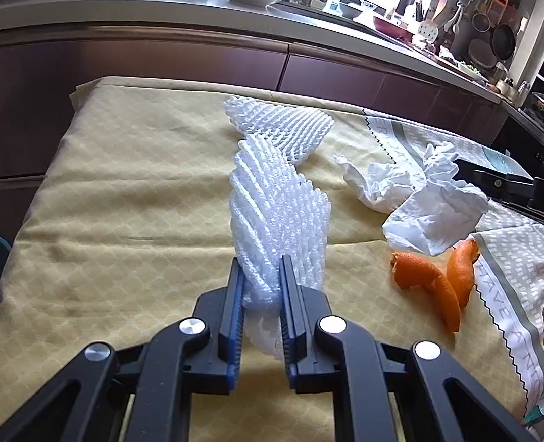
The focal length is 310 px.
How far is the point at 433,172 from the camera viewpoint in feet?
0.589

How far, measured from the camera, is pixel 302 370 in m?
0.071

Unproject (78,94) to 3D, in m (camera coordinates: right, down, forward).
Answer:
(-0.253, -0.160, 0.324)

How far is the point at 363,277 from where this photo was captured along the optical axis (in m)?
0.227

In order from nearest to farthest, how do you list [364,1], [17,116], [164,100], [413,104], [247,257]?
[247,257]
[164,100]
[17,116]
[413,104]
[364,1]

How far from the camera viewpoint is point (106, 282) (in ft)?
0.529

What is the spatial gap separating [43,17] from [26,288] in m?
0.466

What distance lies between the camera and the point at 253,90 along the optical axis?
0.385m

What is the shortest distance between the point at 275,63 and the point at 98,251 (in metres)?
0.571

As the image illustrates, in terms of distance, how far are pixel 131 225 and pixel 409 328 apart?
0.210 meters

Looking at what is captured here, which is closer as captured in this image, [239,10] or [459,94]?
[239,10]

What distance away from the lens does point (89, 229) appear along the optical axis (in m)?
0.180

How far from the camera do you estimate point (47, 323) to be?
13.0 centimetres

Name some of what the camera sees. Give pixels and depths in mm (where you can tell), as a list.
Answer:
- peels [434, 284]: 223 mm
- white foam net [281, 209]
- yellow tablecloth [136, 223]: 197 mm

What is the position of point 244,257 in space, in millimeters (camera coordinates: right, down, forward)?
(-10, 14, 115)

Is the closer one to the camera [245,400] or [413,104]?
[245,400]

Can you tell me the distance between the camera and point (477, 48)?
1.504m

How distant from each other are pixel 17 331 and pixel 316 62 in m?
0.719
